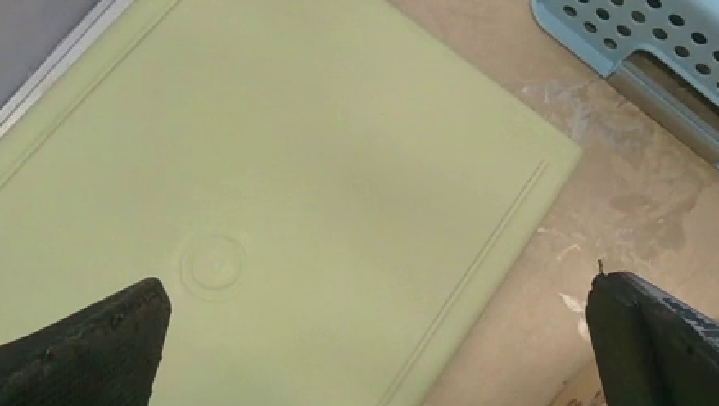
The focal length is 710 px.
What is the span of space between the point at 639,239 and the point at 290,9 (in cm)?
22.6

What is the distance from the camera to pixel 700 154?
39.0cm

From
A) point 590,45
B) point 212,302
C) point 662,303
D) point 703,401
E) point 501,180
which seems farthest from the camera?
point 590,45

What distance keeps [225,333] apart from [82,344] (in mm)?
160

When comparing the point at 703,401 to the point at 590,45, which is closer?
the point at 703,401

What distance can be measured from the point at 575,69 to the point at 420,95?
0.472 feet

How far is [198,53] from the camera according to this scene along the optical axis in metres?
0.290

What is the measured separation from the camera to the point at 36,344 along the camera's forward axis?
0.110 m

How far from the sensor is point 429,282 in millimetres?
283

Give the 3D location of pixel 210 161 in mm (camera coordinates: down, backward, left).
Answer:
(-17, -282, 57)

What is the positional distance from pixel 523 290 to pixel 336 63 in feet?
0.526

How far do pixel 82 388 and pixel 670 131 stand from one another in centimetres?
36.2

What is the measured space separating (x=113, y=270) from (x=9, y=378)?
7.13 inches

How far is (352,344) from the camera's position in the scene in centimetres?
27.5

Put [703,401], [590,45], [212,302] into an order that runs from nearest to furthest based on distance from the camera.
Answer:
1. [703,401]
2. [212,302]
3. [590,45]

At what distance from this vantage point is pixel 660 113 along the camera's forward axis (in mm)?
385

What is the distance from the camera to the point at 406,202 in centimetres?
28.8

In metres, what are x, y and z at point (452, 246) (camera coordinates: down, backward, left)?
(0.018, -0.287, -0.039)

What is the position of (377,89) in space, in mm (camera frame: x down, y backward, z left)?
(-48, -296, -8)

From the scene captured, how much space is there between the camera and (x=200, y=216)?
0.911 ft

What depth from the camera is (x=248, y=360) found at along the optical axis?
0.270 m

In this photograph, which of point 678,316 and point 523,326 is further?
point 523,326

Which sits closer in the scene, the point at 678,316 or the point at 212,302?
the point at 678,316
